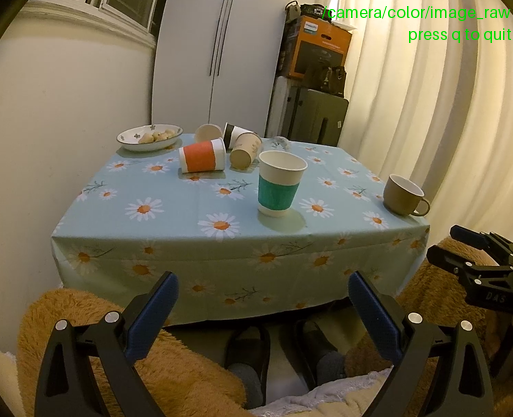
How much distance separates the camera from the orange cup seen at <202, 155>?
about 40.0cm

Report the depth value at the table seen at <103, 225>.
about 26.0cm

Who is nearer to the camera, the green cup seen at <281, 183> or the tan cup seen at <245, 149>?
the green cup

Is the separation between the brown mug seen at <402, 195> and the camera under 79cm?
yep

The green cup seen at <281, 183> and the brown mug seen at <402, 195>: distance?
about 29.8cm

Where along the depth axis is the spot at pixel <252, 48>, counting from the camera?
about 136.3cm

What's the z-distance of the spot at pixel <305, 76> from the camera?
about 125.3cm

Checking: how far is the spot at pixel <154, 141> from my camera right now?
about 51.9cm

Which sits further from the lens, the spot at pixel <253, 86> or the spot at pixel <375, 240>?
the spot at pixel <253, 86>

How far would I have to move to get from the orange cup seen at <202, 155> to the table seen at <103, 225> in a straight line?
about 22.8cm

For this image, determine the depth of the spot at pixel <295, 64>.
about 126.4cm

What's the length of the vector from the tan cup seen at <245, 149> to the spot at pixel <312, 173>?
about 18.8cm

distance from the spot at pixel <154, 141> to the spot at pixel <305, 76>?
about 120.5cm

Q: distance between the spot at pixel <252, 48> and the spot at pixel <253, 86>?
about 33.3cm

